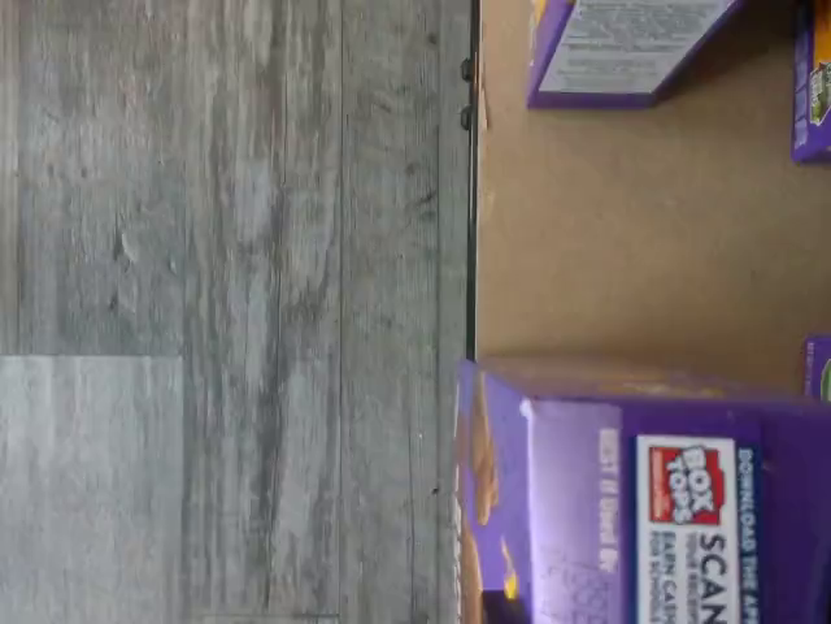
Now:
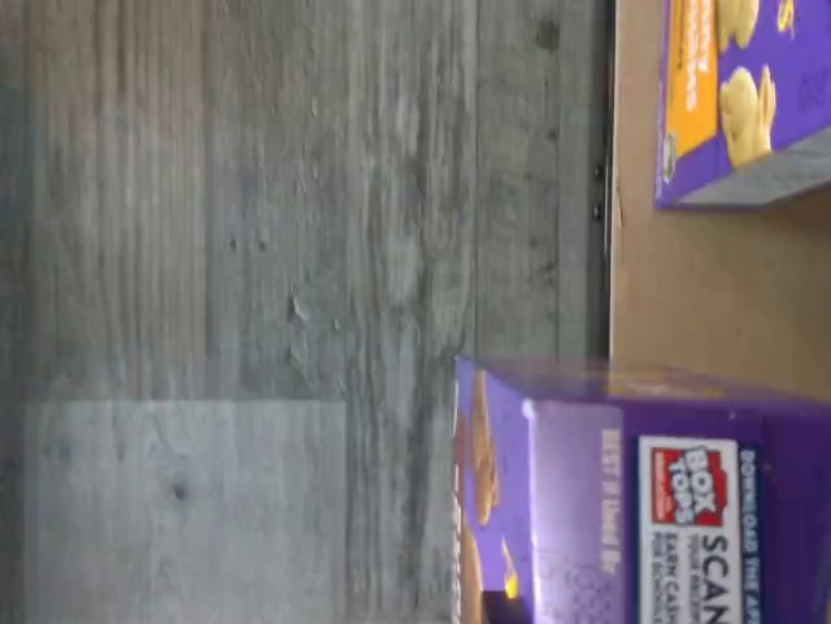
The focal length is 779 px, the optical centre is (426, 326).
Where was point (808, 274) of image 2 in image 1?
[715, 187]
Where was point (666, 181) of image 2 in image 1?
[531, 65]
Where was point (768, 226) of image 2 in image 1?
[665, 128]
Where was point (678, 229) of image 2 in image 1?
[555, 132]
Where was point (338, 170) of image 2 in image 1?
[175, 82]
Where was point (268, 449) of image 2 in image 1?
[90, 413]
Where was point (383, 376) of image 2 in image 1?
[229, 327]
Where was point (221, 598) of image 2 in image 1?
[35, 590]
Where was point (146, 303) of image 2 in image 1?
out of view
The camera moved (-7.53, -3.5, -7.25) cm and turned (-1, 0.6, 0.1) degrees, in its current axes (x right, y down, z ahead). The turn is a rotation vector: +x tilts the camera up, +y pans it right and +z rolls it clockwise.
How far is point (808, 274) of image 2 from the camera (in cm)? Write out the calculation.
Match in image 1: (715, 187)
Lens distortion: small
With the camera's turn undone = (715, 187) rotated by (1, -0.6, -0.1) degrees = (706, 173)
Shift in x = 706 − 808 = -102 px
Pixels from centre = 706 − 426 = 280 px
Depth = (focal length × move right − pixels from centre × move ahead) ÷ shift = (779 × (-7.53) − 280 × (-7.25)) ÷ (-102) = (-5865.87 − (-2030)) ÷ (-102) = -3835.87 ÷ (-102) = 37.6 cm
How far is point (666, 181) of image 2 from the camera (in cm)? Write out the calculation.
Match in image 1: (531, 65)
Lens distortion: small
With the camera's turn undone = (531, 65) rotated by (1, -0.6, -0.1) degrees = (523, 50)
Shift in x = 523 − 666 = -143 px
Pixels from centre = 523 − 426 = 97 px
Depth = (focal length × move right − pixels from centre × move ahead) ÷ shift = (779 × (-7.53) − 97 × (-7.25)) ÷ (-143) = (-5865.87 − (-703.25)) ÷ (-143) = -5162.62 ÷ (-143) = 36.1 cm
